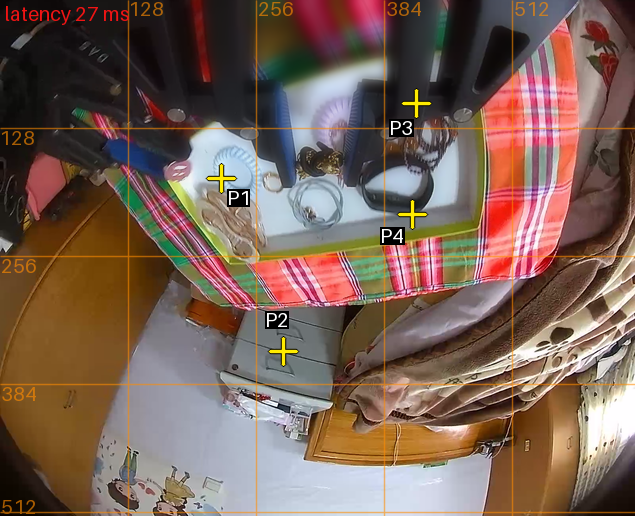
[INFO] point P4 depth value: 8.8 inches
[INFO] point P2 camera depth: 32.1 inches
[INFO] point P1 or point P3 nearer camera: Point P3
